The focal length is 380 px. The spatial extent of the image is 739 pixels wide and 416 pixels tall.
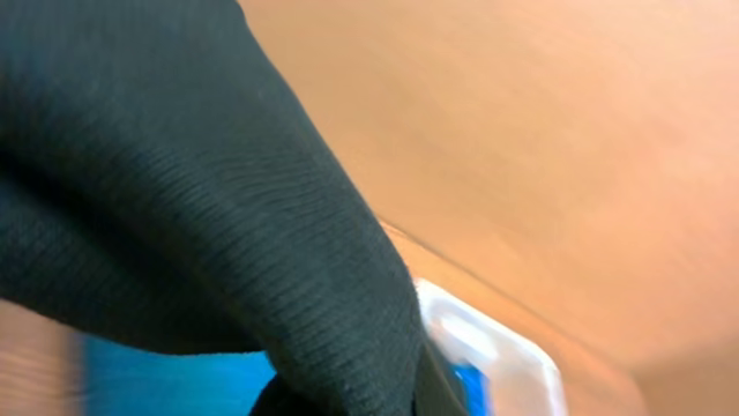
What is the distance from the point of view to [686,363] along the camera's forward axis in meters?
0.967

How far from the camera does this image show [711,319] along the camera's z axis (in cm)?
83.2

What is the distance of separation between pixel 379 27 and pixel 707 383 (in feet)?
3.753

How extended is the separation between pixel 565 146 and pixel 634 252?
0.312 metres

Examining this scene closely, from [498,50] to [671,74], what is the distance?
221 millimetres

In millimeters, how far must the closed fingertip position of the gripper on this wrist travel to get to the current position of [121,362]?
303

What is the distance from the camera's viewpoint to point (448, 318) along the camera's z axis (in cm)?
50.8

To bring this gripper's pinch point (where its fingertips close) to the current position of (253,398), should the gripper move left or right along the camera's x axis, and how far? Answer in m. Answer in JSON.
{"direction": "left", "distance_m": 0.111}

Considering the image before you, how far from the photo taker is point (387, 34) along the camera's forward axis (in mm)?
470

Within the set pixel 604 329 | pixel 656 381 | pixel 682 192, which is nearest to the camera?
pixel 682 192

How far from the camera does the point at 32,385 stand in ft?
0.996

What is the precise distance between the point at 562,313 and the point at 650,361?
0.352 meters

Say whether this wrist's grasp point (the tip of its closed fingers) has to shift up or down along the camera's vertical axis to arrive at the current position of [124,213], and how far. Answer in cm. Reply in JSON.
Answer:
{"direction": "up", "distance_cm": 3.3}

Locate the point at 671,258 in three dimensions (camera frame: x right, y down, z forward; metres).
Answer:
(0.575, 0.094, 0.710)

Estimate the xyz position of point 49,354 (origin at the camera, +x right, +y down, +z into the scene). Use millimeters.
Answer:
(-276, 124, 318)

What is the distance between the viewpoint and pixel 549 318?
0.892 metres

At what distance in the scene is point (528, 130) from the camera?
1.794ft

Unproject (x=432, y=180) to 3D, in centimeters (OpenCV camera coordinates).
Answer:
(10.3, -4.7, 63.3)

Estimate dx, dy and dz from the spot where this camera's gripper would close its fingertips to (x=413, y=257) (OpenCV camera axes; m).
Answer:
(0.081, 0.056, 0.606)

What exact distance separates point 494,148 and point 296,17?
337 millimetres

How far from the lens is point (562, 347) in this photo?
0.886m

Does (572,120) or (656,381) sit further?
(656,381)

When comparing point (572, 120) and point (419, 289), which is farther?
point (572, 120)

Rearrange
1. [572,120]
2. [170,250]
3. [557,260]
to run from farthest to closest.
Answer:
[557,260]
[572,120]
[170,250]

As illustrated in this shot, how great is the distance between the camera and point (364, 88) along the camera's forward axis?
52.6 centimetres

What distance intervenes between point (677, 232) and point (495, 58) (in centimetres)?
48.7
